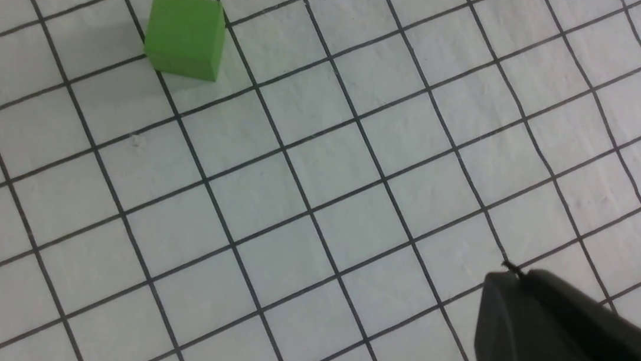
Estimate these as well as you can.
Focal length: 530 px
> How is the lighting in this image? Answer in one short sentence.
The lighting is soft and fairly dim, with the edges a bit darker.
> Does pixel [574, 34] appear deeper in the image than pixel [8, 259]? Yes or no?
Yes
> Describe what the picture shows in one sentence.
A green block sits near the top left of a pale surface marked with dark grid lines, and part of a dark object shows in the bottom right corner.
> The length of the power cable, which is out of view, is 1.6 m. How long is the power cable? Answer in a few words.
1.6 m
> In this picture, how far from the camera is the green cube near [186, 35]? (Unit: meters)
0.276
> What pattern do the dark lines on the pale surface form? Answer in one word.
Grid
